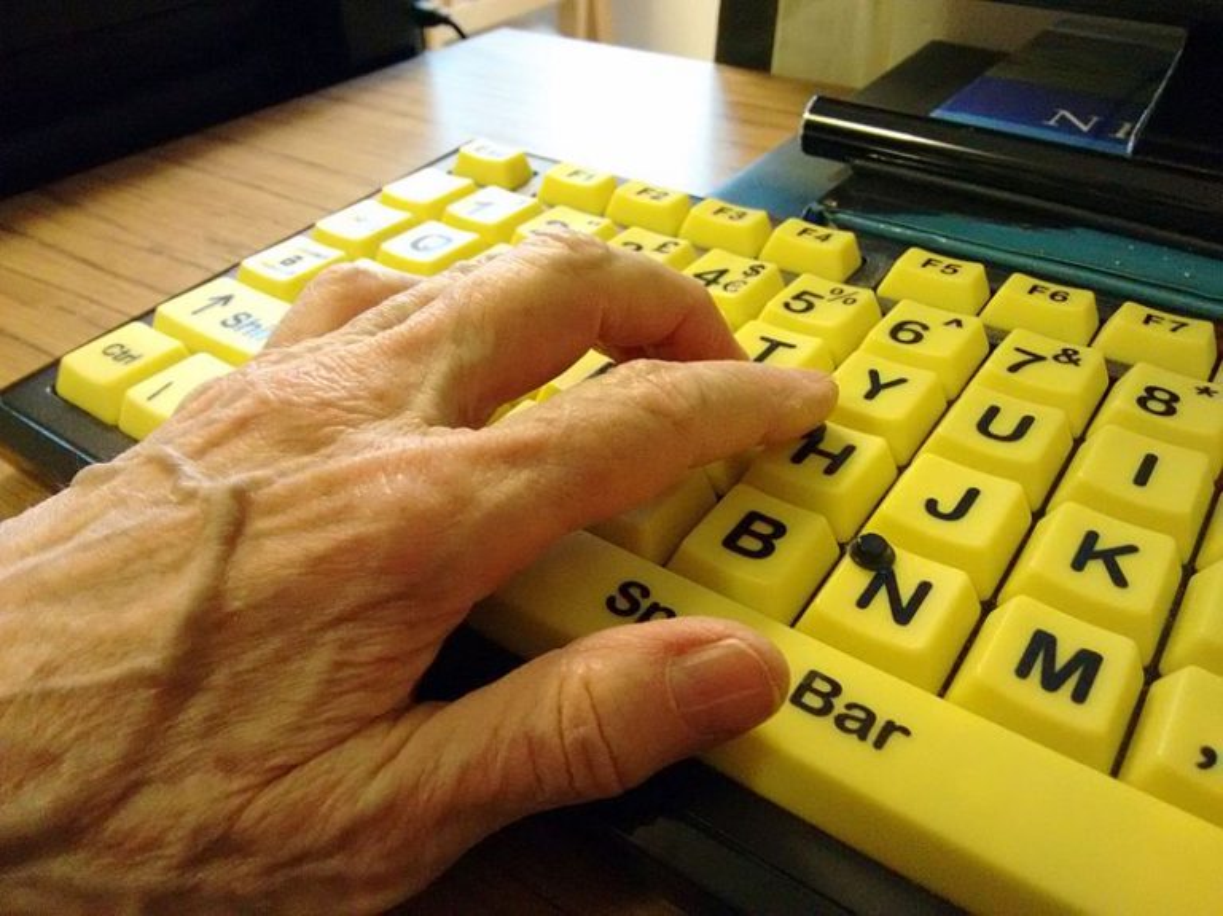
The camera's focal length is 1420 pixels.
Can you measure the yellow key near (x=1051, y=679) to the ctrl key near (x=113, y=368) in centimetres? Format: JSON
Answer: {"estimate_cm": 13.6}
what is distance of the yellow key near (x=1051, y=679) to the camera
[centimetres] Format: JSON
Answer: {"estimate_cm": 15.2}
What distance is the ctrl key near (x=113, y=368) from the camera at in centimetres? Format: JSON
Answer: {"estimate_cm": 20.6}
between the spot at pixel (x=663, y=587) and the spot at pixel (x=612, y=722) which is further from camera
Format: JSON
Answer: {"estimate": "spot at pixel (x=663, y=587)"}
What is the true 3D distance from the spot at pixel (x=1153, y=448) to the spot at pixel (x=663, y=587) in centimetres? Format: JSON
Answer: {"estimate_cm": 6.5}
